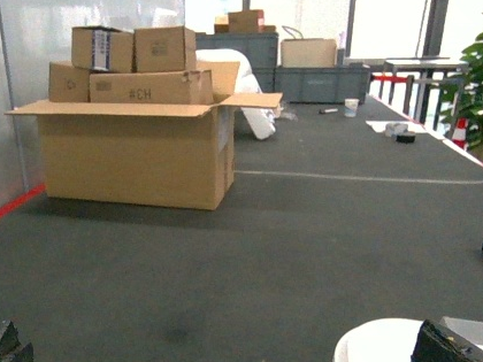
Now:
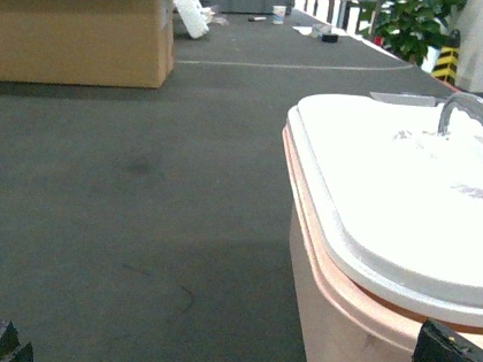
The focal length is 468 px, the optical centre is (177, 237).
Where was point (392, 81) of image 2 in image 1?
[477, 199]
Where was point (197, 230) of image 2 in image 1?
out of view
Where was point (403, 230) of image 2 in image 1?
out of view
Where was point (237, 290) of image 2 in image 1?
out of view
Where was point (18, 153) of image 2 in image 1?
[56, 302]
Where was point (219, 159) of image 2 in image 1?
[268, 322]
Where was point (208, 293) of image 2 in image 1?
out of view
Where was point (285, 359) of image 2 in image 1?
out of view
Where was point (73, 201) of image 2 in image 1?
out of view
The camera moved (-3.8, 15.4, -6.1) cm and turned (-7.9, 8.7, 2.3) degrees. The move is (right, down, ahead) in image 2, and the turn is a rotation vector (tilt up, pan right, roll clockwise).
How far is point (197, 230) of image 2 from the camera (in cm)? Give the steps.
In image 1: out of view, so can't triangulate
Depth ≈ 56.1 cm
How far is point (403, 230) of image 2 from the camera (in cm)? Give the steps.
In image 1: out of view, so can't triangulate
Depth ≈ 24.7 cm
